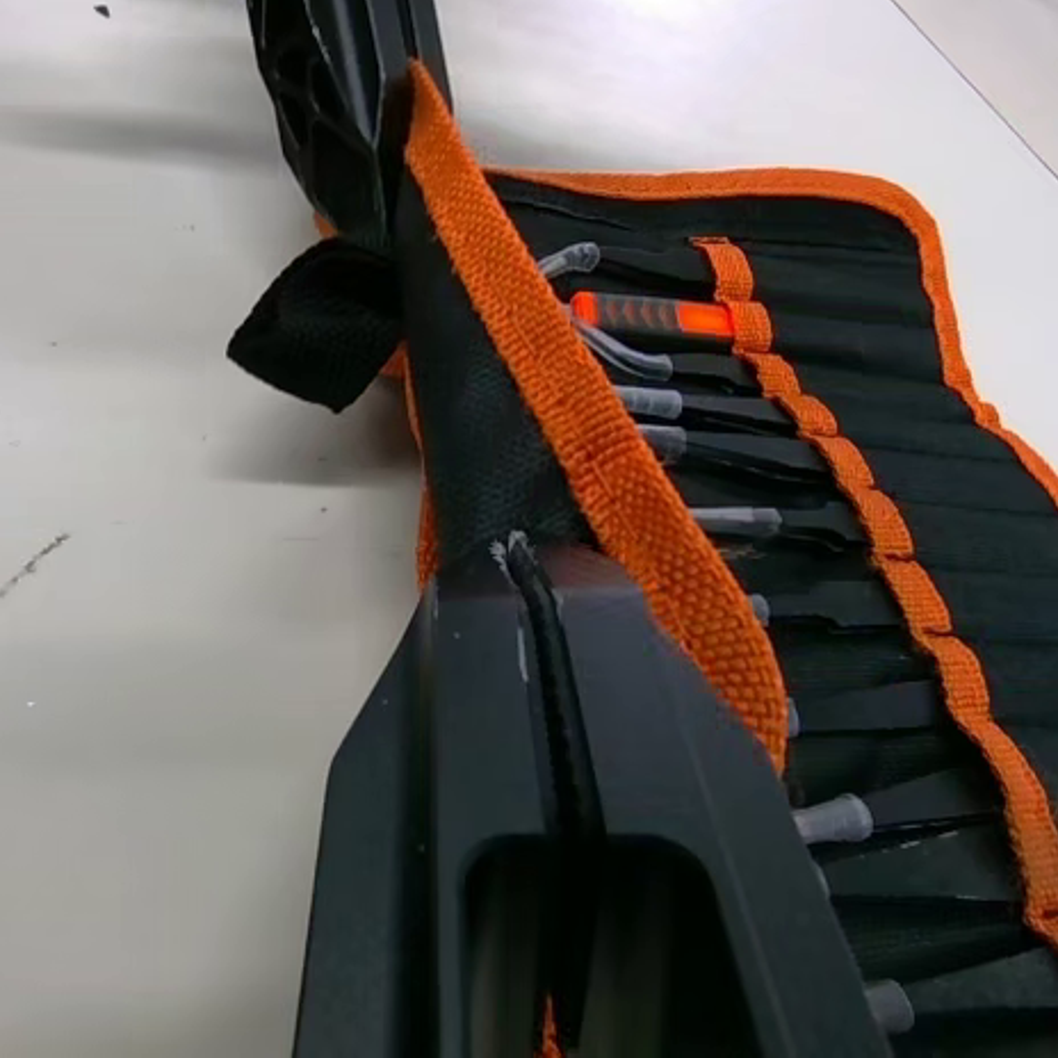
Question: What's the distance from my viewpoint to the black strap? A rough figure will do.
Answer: 145 mm

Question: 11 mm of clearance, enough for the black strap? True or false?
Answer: False

